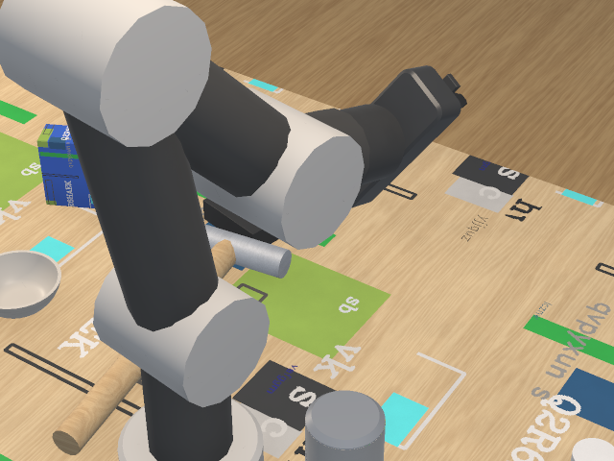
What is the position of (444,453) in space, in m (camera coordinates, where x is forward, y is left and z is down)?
(1.023, -0.106, 0.172)

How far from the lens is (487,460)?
101.7 centimetres

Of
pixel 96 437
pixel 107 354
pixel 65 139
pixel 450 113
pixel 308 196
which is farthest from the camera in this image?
pixel 65 139

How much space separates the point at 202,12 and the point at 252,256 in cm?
191.9

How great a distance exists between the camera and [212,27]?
2.96 meters

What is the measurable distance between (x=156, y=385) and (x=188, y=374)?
0.188ft

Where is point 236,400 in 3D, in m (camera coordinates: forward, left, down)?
(1.068, 0.057, 0.137)

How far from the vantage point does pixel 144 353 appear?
2.907 feet

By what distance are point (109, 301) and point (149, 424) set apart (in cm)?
10.9

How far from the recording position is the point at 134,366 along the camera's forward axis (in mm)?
1067

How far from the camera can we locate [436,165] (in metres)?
1.33

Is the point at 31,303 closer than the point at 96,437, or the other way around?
the point at 96,437

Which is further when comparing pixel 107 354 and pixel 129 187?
pixel 107 354

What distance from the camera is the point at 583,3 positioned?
10.010 feet

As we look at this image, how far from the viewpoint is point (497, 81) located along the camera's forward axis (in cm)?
278.3

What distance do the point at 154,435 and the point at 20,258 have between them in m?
0.29

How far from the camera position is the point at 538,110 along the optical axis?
269.2 cm
